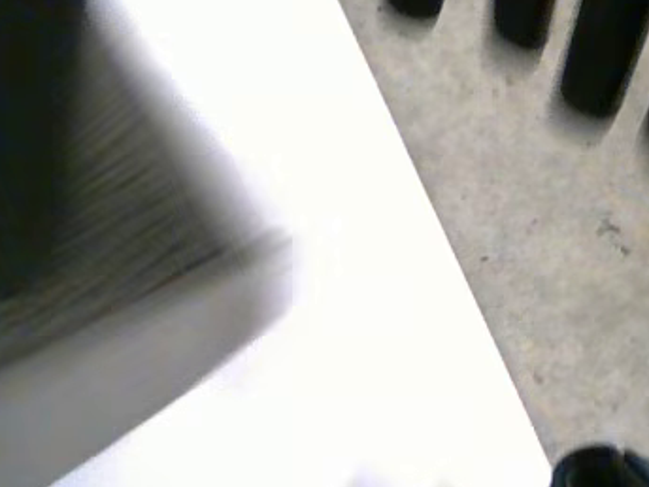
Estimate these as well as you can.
From where this photo was taken, how far away is the point at (x=561, y=255)? I need it in inches.
19.8

Nearer to camera: the point at (x=66, y=378), or the point at (x=366, y=295)?
point at (x=66, y=378)

The point at (x=495, y=306) and the point at (x=151, y=376): which is further from the camera?
point at (x=495, y=306)

dist the point at (x=495, y=306) to the point at (x=66, y=378)? I need it in inches.
15.5

depth of the point at (x=325, y=93)
I need it in inches.
16.5

